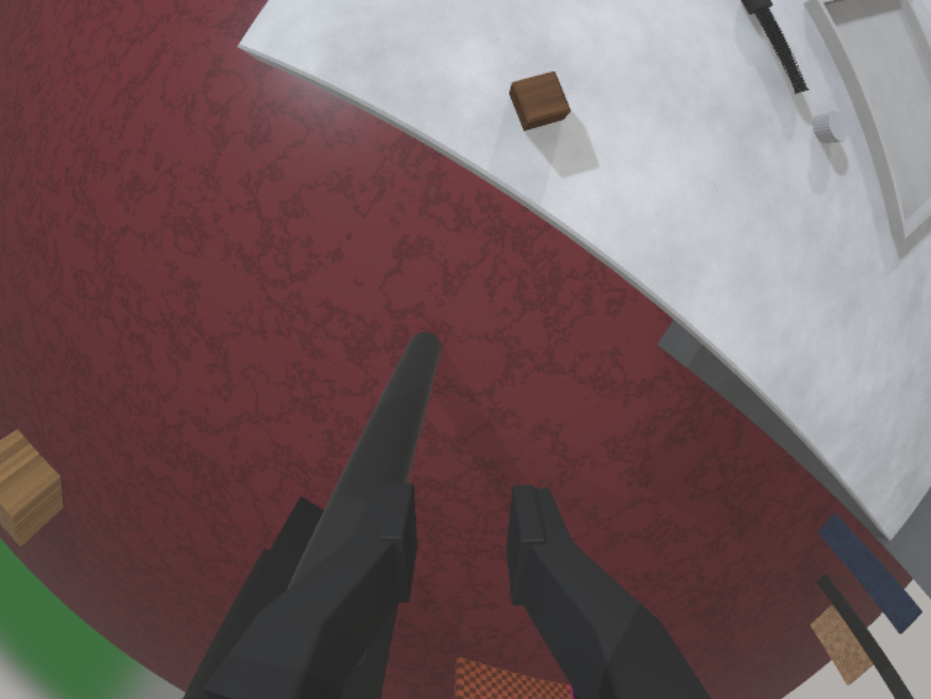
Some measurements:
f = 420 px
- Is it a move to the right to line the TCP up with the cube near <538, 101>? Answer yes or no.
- yes
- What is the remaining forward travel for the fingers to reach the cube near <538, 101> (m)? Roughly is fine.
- 0.09 meters
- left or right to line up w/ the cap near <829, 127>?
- right
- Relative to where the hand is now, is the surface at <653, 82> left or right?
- right
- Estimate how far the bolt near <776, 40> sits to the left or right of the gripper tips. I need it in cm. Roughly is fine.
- 18 centimeters to the right
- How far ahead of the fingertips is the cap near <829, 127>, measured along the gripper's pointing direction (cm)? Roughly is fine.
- 10 centimeters
